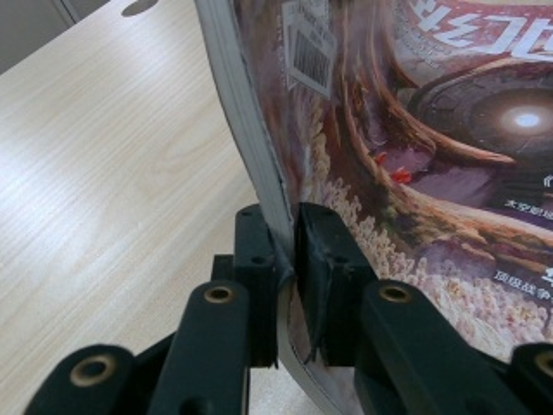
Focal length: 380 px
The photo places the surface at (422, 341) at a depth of 58 mm.
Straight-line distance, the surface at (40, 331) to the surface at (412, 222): 183 mm.
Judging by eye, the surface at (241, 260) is 77 mm from the camera.
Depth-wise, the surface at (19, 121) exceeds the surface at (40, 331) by 154 mm.
